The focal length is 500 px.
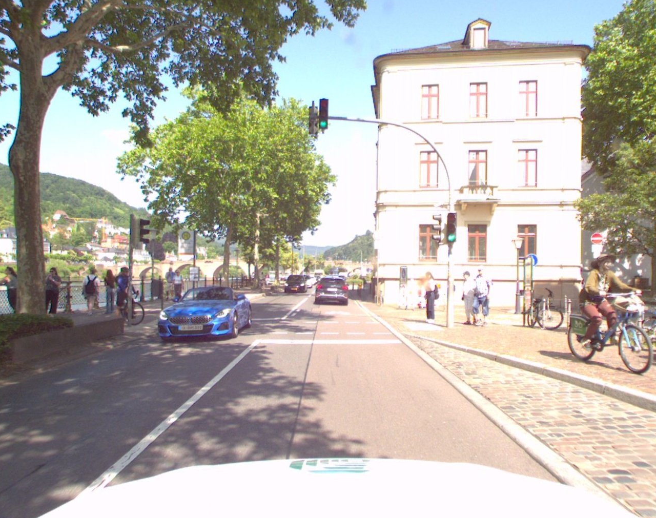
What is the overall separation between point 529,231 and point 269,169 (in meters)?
15.3

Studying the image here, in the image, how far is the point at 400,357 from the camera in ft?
29.8

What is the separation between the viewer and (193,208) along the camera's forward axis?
3350cm

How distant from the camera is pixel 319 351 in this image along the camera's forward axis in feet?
32.7

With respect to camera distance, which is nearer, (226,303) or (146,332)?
(226,303)

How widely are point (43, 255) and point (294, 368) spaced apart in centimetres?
659

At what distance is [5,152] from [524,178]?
24.9m

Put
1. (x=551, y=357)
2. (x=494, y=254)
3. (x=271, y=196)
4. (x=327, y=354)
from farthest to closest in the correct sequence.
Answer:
(x=271, y=196), (x=494, y=254), (x=327, y=354), (x=551, y=357)

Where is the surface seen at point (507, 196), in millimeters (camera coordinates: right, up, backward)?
(9914, 3408, -27756)

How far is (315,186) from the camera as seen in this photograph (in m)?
32.7

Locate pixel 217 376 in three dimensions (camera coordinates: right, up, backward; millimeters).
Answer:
(-1683, -1770, -7514)

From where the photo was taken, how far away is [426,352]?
9.55m

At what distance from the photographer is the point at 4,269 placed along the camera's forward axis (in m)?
14.3

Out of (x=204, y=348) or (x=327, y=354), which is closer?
(x=327, y=354)

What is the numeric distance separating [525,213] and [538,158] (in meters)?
3.13

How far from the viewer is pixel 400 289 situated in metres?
28.4

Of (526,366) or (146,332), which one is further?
(146,332)

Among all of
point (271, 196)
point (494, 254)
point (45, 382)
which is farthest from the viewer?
point (271, 196)

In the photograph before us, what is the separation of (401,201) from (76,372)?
22533mm

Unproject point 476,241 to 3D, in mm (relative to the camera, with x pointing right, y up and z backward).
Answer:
(8321, 943, -27977)

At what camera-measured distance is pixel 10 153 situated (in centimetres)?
1031

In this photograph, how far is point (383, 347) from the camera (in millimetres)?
10543

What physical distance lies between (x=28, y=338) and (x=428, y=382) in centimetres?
707
